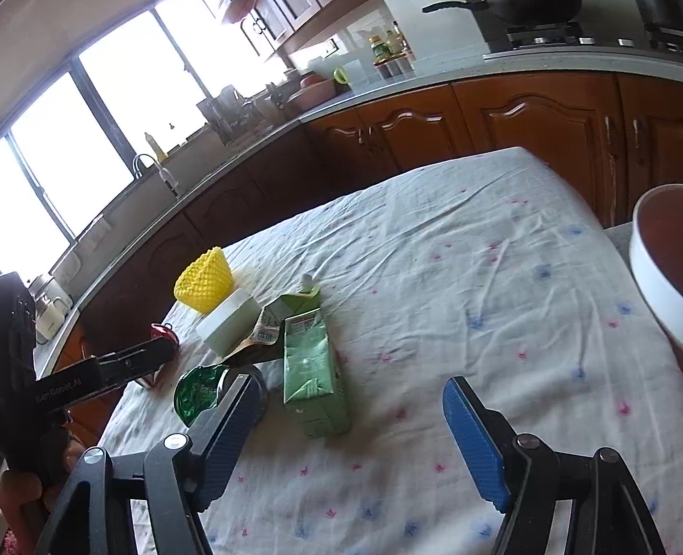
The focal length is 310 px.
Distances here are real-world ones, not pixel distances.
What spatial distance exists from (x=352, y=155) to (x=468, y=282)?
109.8 centimetres

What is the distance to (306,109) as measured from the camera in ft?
5.367

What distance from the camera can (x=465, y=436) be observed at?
0.285ft

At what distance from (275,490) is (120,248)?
1.797m

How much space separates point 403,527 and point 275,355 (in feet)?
0.545

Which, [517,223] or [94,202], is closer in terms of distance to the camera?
[517,223]

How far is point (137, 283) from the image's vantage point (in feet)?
3.782

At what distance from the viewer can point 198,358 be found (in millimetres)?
345

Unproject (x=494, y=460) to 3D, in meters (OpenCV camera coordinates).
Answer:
(0.041, 0.048, 0.066)

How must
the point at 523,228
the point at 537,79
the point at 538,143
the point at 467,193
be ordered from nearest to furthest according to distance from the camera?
the point at 523,228, the point at 467,193, the point at 537,79, the point at 538,143

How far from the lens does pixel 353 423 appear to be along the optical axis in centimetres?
19.5

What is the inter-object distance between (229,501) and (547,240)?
336mm

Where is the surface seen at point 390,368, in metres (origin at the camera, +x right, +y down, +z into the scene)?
(0.035, 0.065, 0.217)

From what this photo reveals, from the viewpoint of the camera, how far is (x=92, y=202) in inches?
56.31

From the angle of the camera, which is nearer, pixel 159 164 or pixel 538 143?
pixel 538 143

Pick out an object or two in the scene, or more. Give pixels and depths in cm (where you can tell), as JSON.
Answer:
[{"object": "windows", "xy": [90, 118]}, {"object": "bin", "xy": [665, 304]}, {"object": "sink tap", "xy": [167, 178], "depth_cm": 141.6}]

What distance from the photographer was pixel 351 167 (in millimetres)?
1282

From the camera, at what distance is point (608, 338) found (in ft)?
0.461
